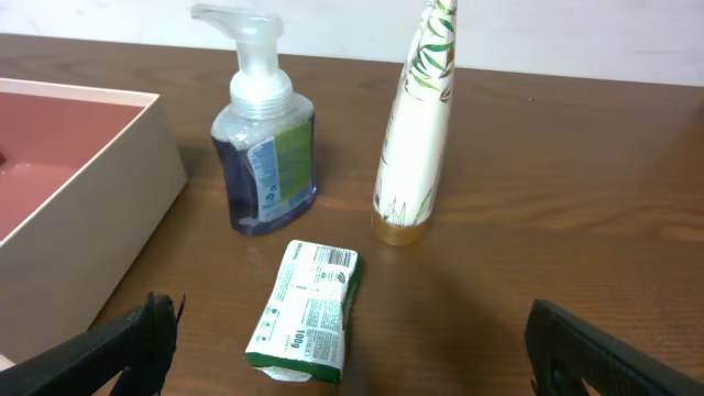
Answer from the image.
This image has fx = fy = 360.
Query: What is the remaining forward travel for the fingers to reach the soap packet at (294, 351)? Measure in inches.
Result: 2.9 in
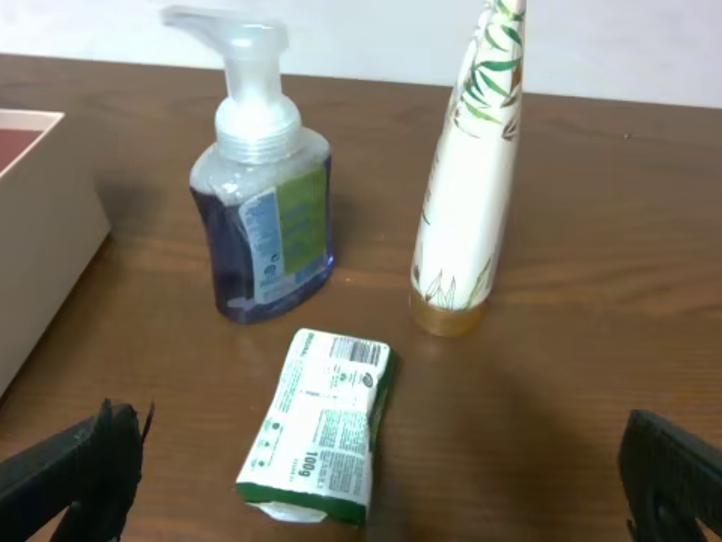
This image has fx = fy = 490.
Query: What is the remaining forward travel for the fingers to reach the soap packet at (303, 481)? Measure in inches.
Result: 2.9 in
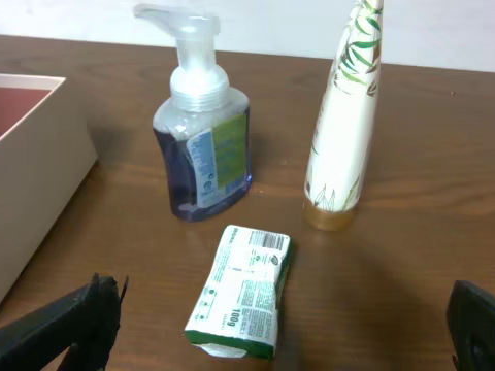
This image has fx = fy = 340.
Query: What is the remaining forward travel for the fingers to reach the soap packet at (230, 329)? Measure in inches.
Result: 2.9 in
